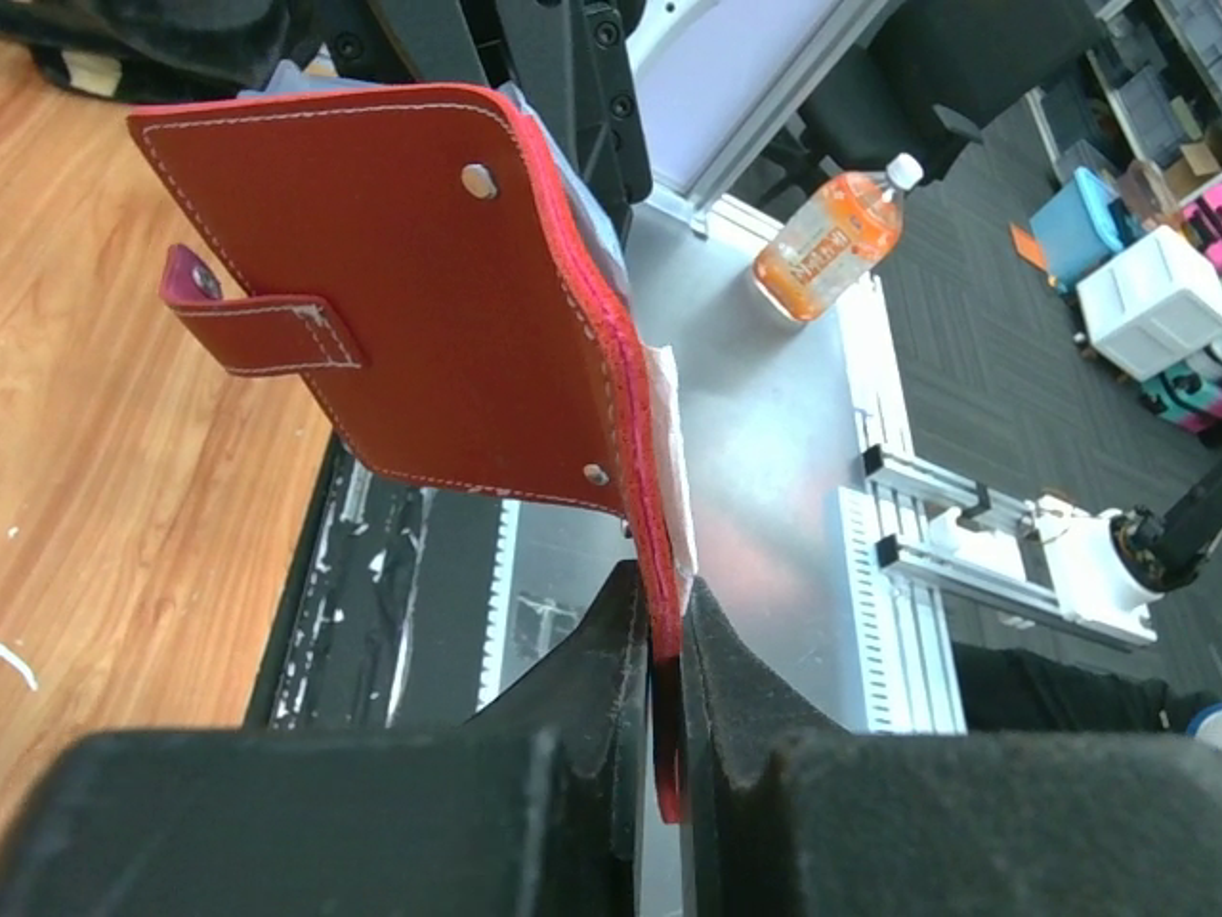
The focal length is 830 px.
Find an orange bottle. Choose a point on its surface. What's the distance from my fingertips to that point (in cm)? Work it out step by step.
Where the fingertips would meet: pixel (663, 570), depth ≈ 14.9 cm
Orange bottle: pixel (835, 239), depth ≈ 83.4 cm
Ahead = object depth − fingertip depth = 83.4 − 14.9 = 68.5 cm
Right of the fingertips ≈ 17.0 cm
Down from the fingertips ≈ -24.8 cm
Straight-line distance = √(ahead² + right² + down²) = √(68.5² + 17.0² + (-24.8)²) = 74.8 cm
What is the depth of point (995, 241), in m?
3.623
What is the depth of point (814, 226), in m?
0.847
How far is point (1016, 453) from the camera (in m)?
2.802
